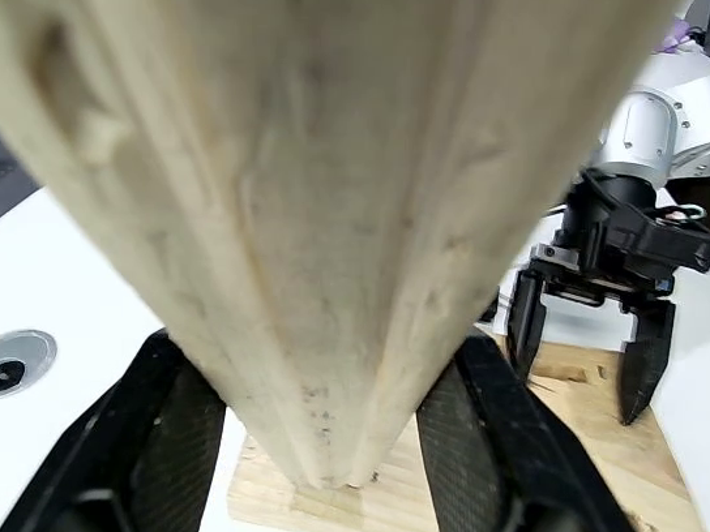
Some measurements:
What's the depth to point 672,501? Around 22.5 centimetres.
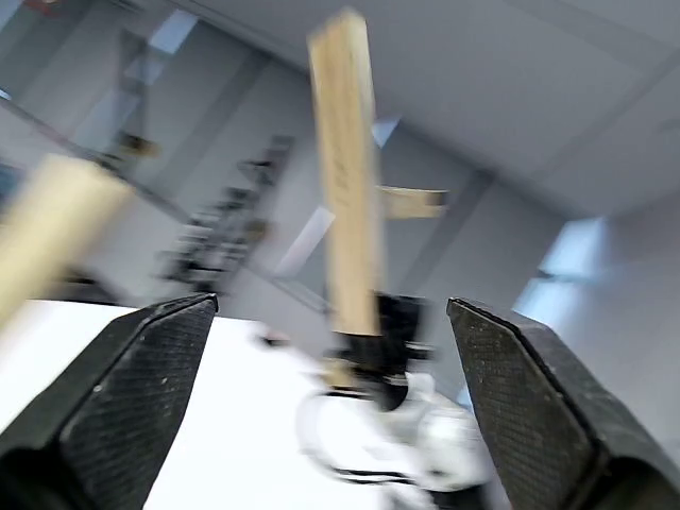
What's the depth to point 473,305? Around 8.7 centimetres.
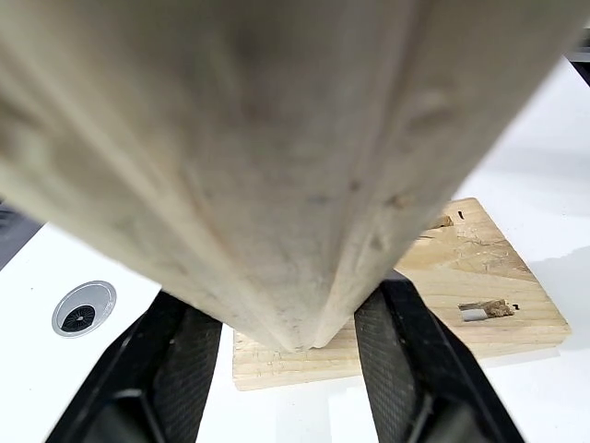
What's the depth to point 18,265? Around 26.7 centimetres.
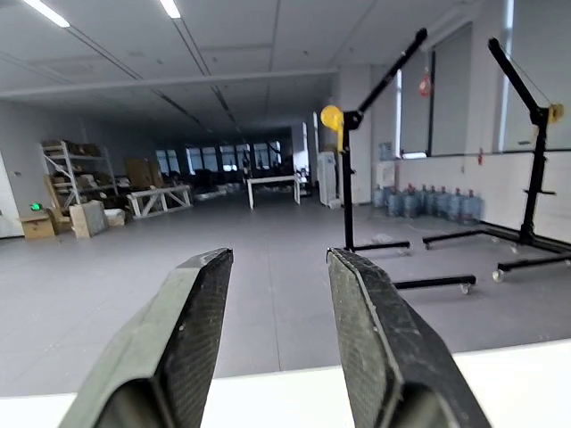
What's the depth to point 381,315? Around 6.1 centimetres.
